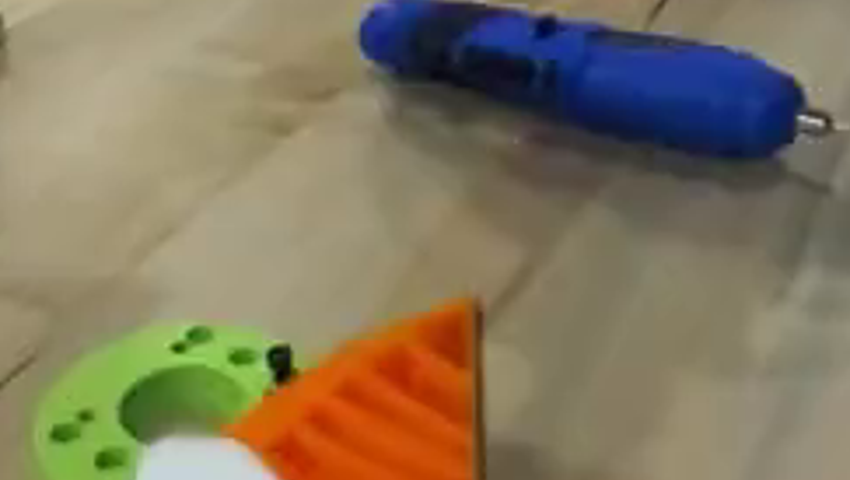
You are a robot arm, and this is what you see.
> Is the screwdriver at [690, 96]'s width bigger than 2.1 centimeters? True or false?
true
> How long is the screwdriver at [690, 96] in reality?
22.5 centimeters
> Find the distance between the screwdriver at [690, 96] and the camera.
53.5 centimeters
